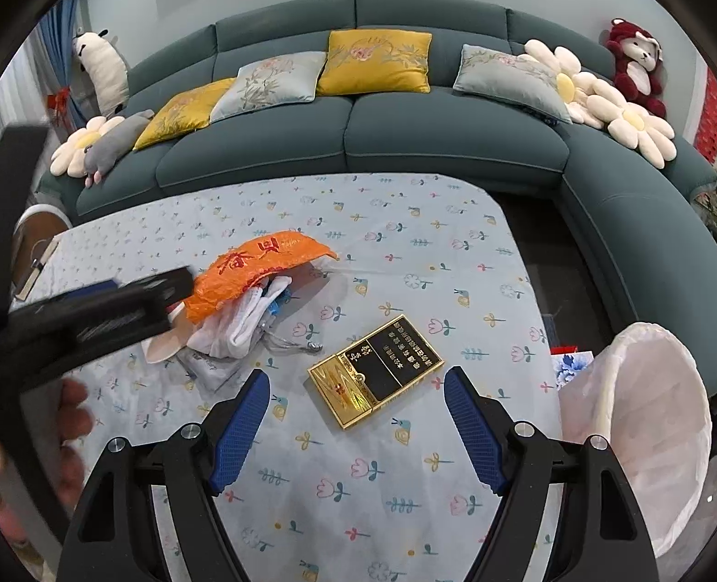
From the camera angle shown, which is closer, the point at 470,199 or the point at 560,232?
the point at 470,199

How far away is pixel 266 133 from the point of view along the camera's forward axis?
2.375 ft

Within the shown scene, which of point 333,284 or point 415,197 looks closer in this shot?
point 333,284

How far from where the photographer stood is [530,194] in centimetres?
77.9

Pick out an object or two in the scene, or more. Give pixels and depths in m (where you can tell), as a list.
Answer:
- white-lined waste bin (649, 424)
- gold-and-black cigarette box (376, 370): 0.208 m

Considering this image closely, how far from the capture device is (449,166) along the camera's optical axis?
0.722 metres

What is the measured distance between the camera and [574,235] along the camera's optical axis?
2.232 ft

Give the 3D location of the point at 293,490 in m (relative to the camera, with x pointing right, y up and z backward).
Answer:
(-0.047, -0.144, -0.164)

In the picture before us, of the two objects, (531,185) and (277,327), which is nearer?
(277,327)

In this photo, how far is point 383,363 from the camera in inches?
8.30

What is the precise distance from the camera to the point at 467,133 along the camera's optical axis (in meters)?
0.660

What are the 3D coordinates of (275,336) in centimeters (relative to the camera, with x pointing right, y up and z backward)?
(-7.3, -4.0, -24.1)

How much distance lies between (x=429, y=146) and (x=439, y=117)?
10.3 cm

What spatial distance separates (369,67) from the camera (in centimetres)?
76.2

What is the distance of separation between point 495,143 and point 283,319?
75.1 centimetres

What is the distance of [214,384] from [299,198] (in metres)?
0.269

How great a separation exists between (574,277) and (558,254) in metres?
0.108

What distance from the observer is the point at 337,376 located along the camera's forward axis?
0.207m
